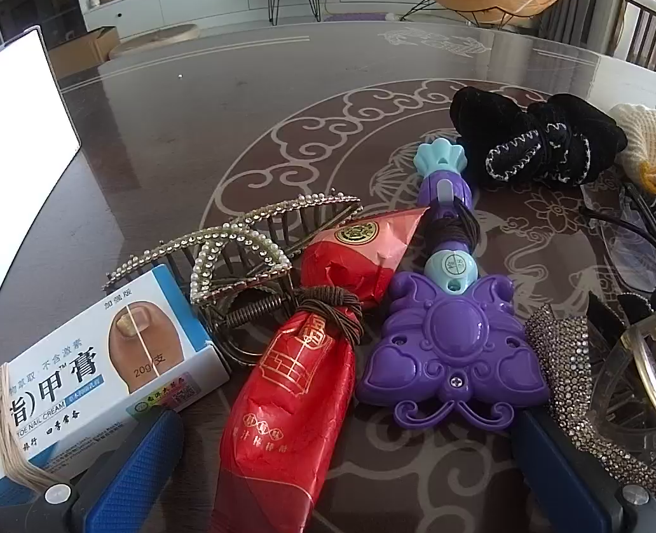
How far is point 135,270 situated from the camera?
0.131 meters

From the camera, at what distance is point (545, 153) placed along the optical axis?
156 millimetres

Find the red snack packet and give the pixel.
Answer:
(285, 430)

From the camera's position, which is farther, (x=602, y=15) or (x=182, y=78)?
(x=602, y=15)

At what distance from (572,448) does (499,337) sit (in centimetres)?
3.8

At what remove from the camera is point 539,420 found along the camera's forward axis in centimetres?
8.5

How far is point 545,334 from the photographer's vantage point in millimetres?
95

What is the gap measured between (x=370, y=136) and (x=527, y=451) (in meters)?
0.174

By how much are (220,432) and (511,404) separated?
0.084 m

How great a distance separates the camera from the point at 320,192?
17.5cm

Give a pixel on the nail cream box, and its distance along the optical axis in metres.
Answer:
(63, 392), 0.091 metres

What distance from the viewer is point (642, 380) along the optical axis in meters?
0.070

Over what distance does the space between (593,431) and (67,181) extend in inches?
11.04

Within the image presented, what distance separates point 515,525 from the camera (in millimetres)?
83

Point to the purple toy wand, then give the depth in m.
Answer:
(451, 341), 0.101 m

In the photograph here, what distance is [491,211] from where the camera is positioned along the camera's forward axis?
16.5cm

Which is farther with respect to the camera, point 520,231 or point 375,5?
point 375,5

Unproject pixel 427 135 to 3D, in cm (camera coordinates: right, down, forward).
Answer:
(5.5, -7.5, 20.8)

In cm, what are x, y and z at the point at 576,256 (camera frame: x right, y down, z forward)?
(10.9, -0.6, 14.7)

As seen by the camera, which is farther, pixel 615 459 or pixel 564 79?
pixel 564 79
